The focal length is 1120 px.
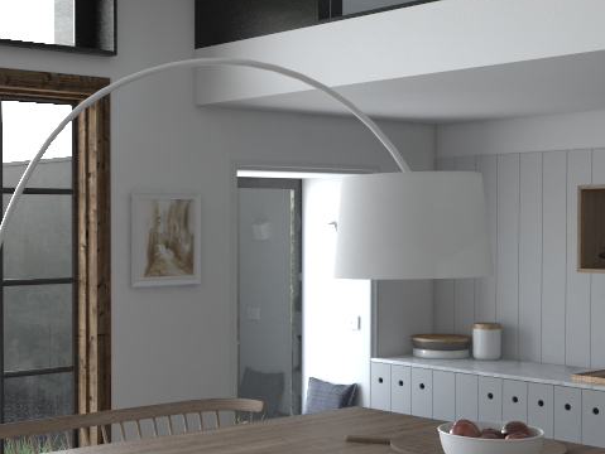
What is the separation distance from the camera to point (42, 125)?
206 inches

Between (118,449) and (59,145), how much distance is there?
6.32 feet

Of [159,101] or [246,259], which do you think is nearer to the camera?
[159,101]

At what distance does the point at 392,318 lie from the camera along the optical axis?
266 inches

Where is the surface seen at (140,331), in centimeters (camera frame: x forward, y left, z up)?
(546, 80, -52)

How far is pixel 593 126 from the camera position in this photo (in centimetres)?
627

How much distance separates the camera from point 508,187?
21.8ft

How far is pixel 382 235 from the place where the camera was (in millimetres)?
3059

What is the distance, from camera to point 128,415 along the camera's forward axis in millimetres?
4375

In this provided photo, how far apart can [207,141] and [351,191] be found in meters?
2.71

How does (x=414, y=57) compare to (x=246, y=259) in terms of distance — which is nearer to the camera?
(x=414, y=57)

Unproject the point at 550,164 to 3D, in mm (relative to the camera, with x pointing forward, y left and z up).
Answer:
(6449, -1370, 347)

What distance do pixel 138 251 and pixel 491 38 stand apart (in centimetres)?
202

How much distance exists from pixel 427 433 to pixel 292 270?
115 inches

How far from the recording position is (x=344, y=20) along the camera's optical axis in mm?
4955

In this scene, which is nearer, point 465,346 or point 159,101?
point 159,101

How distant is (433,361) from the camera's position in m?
6.51

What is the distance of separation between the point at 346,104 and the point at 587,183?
3365 millimetres

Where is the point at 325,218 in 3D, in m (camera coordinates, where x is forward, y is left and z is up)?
(6.91, -0.13, 0.05)

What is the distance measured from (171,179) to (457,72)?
1659 mm

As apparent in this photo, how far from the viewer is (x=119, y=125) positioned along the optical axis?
17.6 ft

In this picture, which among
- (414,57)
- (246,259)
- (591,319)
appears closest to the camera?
(414,57)

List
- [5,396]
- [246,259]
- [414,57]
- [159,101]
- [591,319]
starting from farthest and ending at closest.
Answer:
[246,259] > [591,319] > [159,101] > [5,396] > [414,57]
